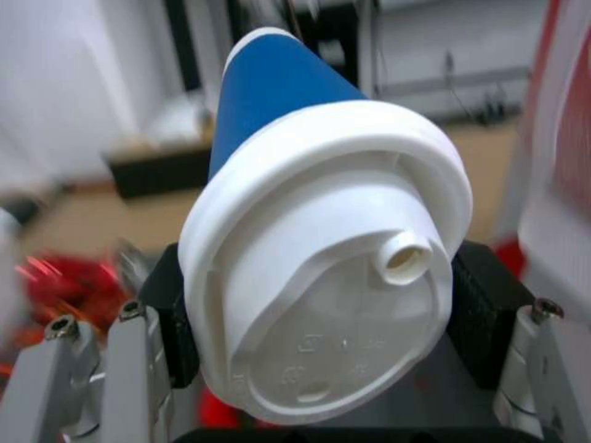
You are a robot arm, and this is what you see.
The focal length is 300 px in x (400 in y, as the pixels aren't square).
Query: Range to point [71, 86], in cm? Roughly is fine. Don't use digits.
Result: Fifty-eight centimetres.
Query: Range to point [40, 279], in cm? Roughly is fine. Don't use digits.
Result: Thirty-nine centimetres.
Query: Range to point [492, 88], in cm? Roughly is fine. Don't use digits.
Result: Two hundred forty-six centimetres.
